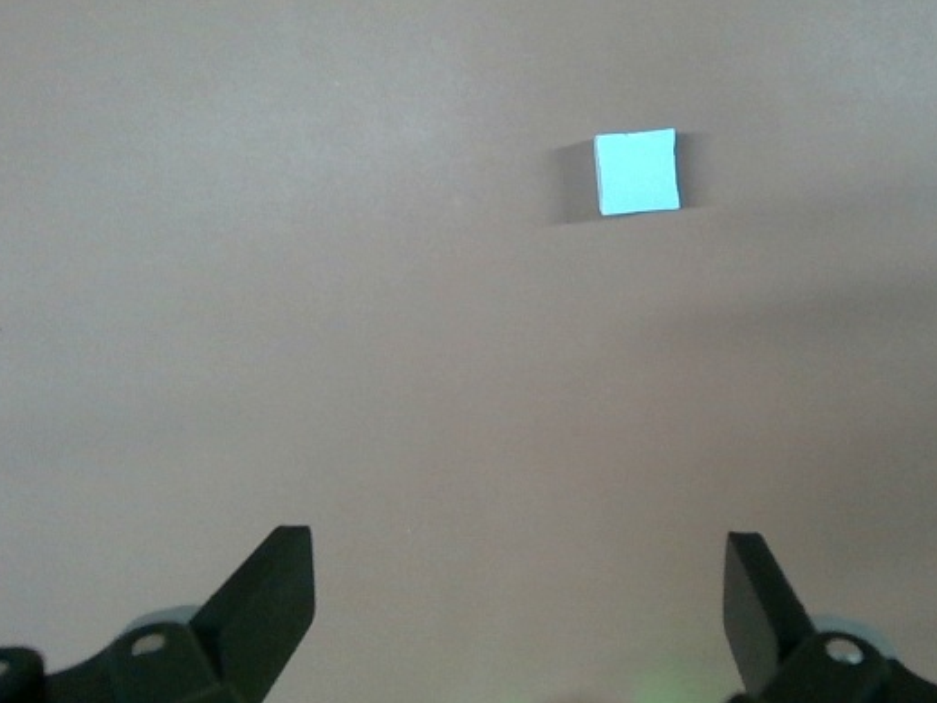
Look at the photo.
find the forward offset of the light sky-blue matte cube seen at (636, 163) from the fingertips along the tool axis 14.7 inches
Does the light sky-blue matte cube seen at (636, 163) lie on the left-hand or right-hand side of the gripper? right
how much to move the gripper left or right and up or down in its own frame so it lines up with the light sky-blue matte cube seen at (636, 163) 2.5 inches right, then 5.4 inches up
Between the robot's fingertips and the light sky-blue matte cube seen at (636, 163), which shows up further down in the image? the robot's fingertips
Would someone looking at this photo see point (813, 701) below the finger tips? yes
